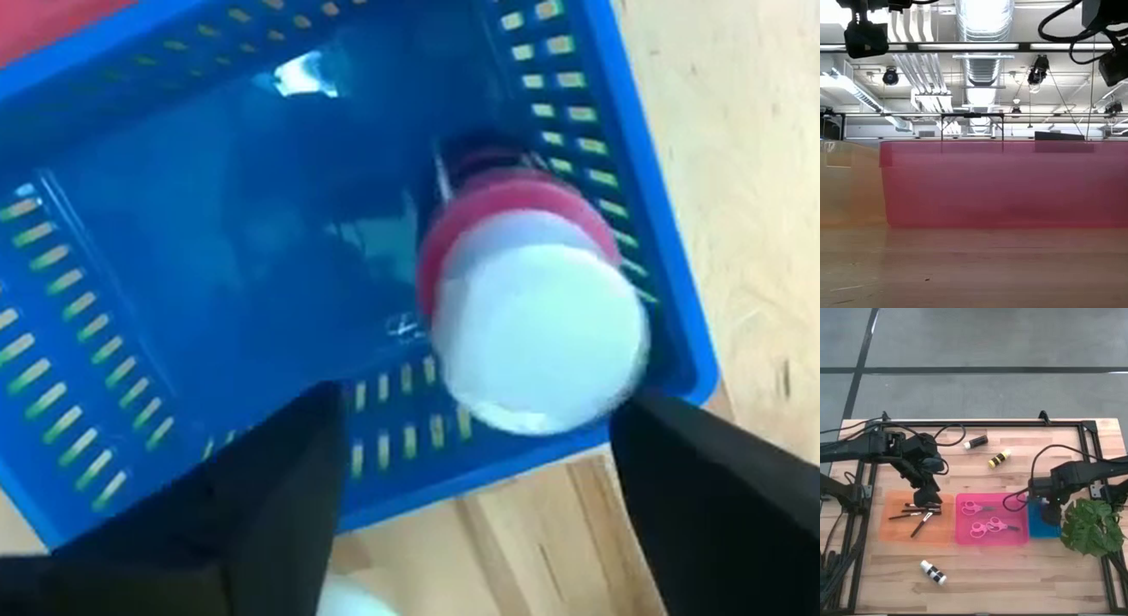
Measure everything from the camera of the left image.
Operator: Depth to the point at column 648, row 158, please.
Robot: 0.120 meters
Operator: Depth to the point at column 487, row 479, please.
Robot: 0.142 meters
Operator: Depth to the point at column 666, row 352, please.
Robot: 0.136 meters
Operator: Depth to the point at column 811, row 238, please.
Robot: 0.191 meters
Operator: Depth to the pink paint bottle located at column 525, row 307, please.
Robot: 0.083 meters
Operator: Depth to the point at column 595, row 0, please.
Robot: 0.111 meters
